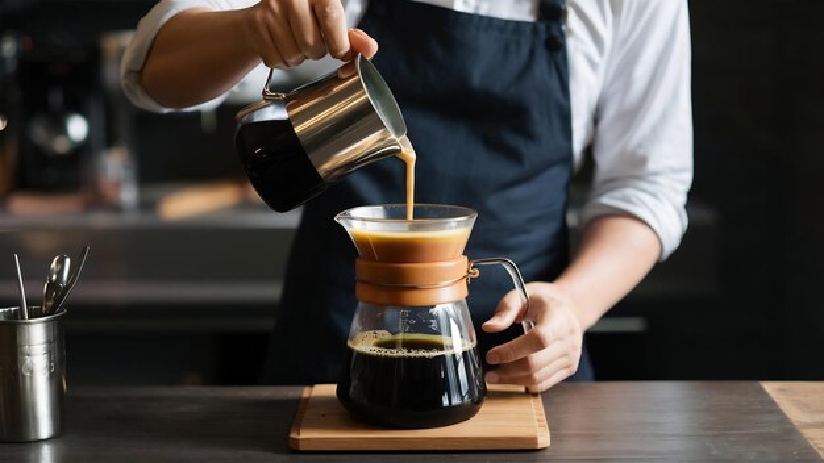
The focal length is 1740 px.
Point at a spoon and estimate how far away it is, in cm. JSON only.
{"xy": [21, 292], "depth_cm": 158.2}
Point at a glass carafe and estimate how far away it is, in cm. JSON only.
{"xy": [412, 317], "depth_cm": 156.8}
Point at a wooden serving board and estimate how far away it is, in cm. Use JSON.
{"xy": [471, 434], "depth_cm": 154.1}
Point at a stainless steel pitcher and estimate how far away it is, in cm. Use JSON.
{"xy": [317, 134], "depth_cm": 157.1}
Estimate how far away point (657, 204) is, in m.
1.915
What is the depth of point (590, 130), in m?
2.003
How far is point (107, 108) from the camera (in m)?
3.247
